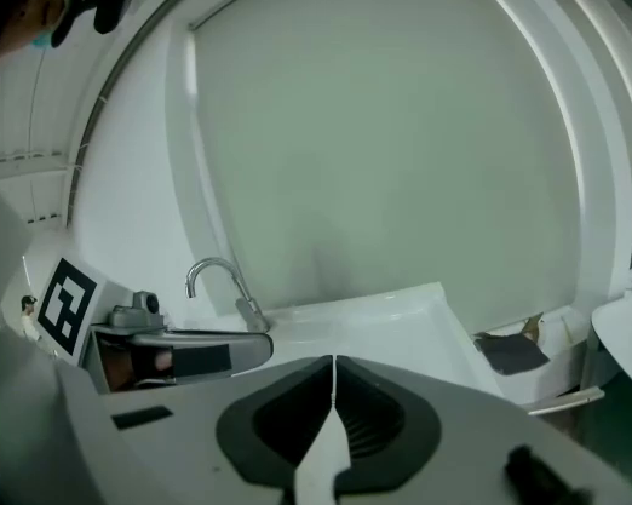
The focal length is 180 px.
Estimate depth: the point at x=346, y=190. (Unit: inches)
Maybe 24.0 inches.
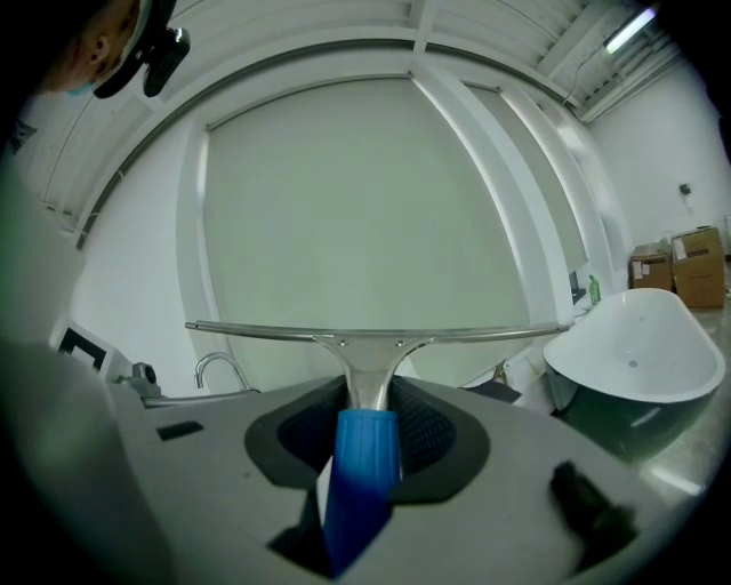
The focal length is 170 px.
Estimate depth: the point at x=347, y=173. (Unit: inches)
Maybe 29.0 inches.
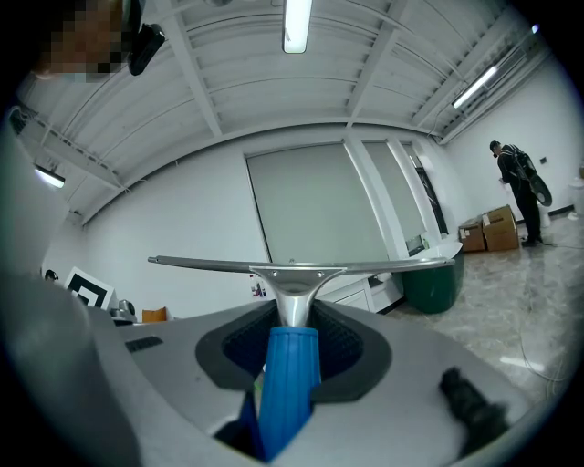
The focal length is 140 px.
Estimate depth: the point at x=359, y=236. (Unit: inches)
Maybe 69.4 inches.
